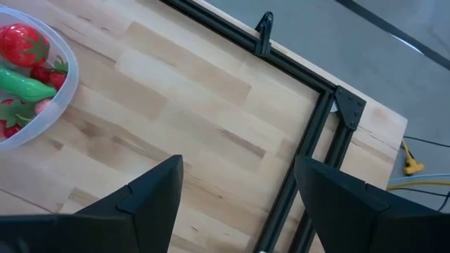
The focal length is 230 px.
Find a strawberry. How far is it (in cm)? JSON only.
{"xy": [39, 74], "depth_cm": 30.5}
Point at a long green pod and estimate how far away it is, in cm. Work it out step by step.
Pixel: (24, 87)
Edges: (21, 97), (28, 78)
Size in pixels = √((28 - 21)² + (97 - 78)²) = 20 px
True size ≈ 2.6 cm
Depth = focal length · true size / size in pixels = 230 · 2.6 / 20 = 29.9 cm
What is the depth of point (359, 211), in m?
0.066
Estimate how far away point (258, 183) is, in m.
0.368
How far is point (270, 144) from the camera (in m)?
0.380
